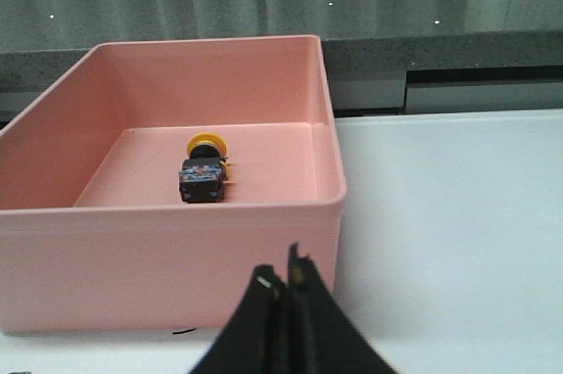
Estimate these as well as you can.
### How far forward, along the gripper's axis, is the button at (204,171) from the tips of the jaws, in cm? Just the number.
30.8

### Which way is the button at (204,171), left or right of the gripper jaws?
left

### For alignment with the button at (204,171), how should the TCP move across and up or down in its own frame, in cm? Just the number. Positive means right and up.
[-6.8, -8.8]

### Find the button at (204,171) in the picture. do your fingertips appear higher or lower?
lower

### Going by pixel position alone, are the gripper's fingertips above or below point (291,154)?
below

